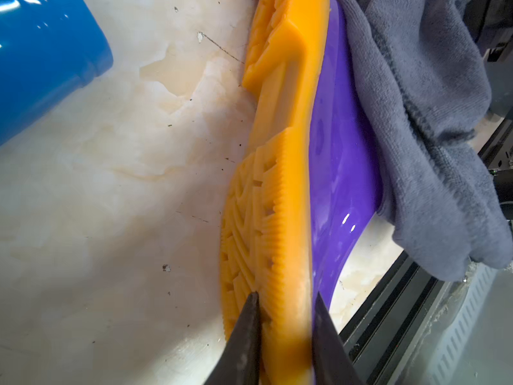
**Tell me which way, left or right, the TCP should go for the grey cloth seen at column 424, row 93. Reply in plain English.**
Relative to the end effector, the grey cloth falls on the right.

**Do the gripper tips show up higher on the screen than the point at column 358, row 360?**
Yes.

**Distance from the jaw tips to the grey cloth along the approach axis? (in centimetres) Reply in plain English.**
The gripper's remaining advance to be level with the grey cloth is 11.6cm.

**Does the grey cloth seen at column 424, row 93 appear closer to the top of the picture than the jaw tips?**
Yes.

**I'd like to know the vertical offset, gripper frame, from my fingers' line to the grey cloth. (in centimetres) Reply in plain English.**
In the gripper frame, the vertical correction needed to align with the grey cloth is 7.2cm up.

